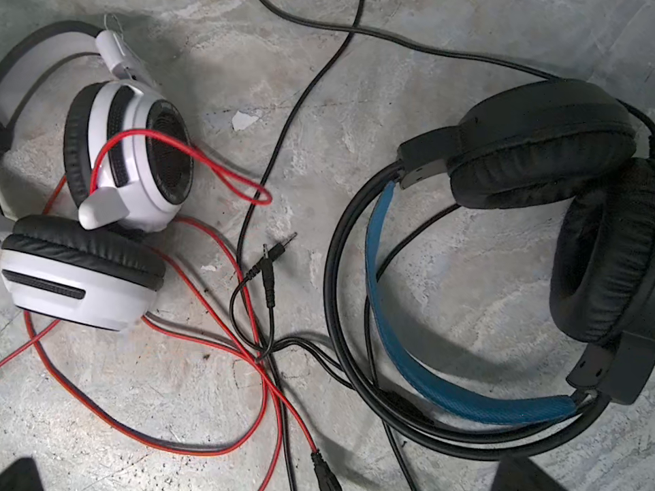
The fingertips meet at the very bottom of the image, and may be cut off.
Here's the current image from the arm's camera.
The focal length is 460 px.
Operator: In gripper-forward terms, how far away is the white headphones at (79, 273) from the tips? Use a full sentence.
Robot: Looking down the gripper's axis, the fingertips are behind the white headphones at (79, 273) by 176mm.
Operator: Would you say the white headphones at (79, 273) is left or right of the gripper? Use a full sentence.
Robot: To line up with the white headphones at (79, 273), the gripper must shift left.
